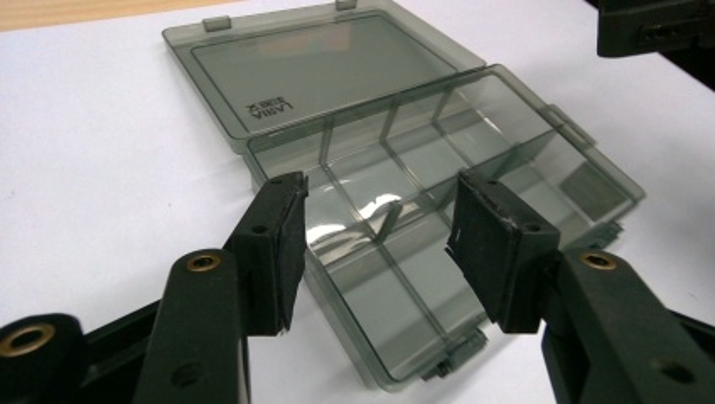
Taking 0.3 meters as the threshold, is the organizer box @ (437, 209) beyond it from the camera?
A: Yes B: No
B
What's the camera's distance to pixel (228, 211)?
A: 0.432 meters B: 0.203 meters
B
Figure out whether pixel (690, 288) or pixel (511, 61) is nearer the camera.
A: pixel (690, 288) B: pixel (511, 61)
A
What is the depth value of pixel (63, 303)?
A: 0.442 meters B: 0.097 meters C: 0.267 meters D: 0.161 meters
D
does the camera sit more than 0.2 meters from pixel (444, 145)
A: Yes B: No
A
Which one's further back, pixel (304, 95) or pixel (572, 273)?
A: pixel (304, 95) B: pixel (572, 273)
A
Distance, the organizer box @ (437, 209) to pixel (511, 61)?
A: 0.205 meters B: 0.385 meters
A
